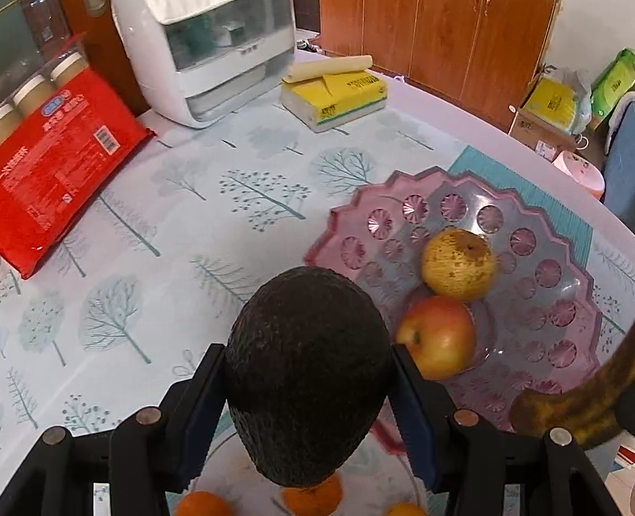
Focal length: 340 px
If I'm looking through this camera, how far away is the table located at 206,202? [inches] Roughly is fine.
16
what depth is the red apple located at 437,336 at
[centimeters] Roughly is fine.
24
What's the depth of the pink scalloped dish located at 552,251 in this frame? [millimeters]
281
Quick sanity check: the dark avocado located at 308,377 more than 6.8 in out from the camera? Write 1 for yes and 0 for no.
0
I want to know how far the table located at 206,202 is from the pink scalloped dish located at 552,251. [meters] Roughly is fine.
0.39
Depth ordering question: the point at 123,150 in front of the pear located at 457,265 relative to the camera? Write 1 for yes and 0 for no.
0
